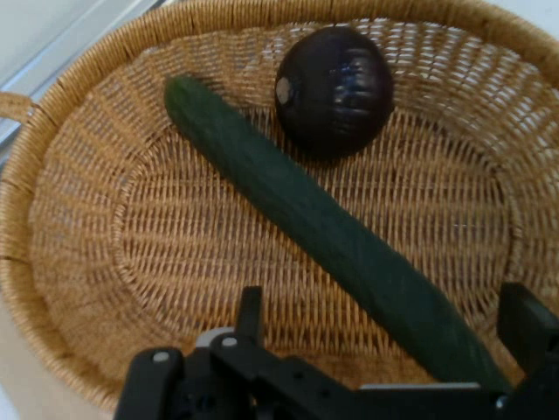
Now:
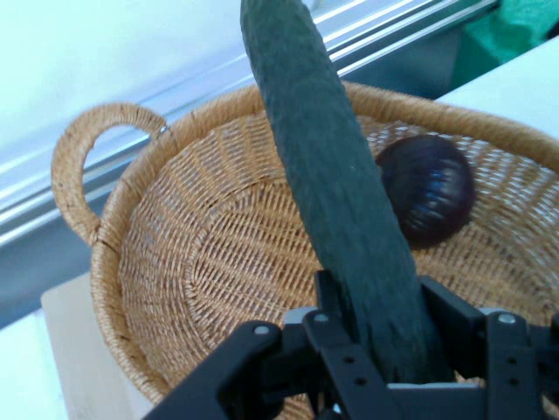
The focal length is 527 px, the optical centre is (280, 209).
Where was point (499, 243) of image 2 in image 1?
[428, 120]
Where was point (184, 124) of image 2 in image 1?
[54, 96]
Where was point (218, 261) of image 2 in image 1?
[148, 233]
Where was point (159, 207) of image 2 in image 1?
[60, 197]
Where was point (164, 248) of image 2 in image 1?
[82, 240]
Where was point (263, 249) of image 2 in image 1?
[192, 206]
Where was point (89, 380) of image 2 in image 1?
[51, 404]
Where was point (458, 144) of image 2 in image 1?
[359, 29]
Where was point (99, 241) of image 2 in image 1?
[1, 257]
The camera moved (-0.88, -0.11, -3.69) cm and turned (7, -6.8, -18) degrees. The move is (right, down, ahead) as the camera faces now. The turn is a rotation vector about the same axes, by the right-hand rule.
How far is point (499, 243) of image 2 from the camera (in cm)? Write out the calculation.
Same point in image 1: (428, 120)
Lens distortion: small
With the camera's turn undone = (428, 120) rotated by (-7, 6.8, 18) degrees = (507, 243)
Disparity in x = 507 - 499 = 8 px, too small to triangulate
Depth by eye: about 39.4 cm
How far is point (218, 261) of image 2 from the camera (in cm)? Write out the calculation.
Same point in image 1: (148, 233)
Lens distortion: small
With the camera's turn undone = (148, 233) rotated by (-7, 6.8, 18) degrees = (200, 264)
Disparity in x = 200 - 218 = -18 px
Pixels from centre = 200 - 280 = -80 px
Depth = (focal length * move right - pixels from centre * move ahead) / disparity = (527 * (-0.88) - (-80) * (-3.69)) / (-18) = (-463.76 - 295.2) / (-18) = -758.96 / (-18) = 42.2 cm
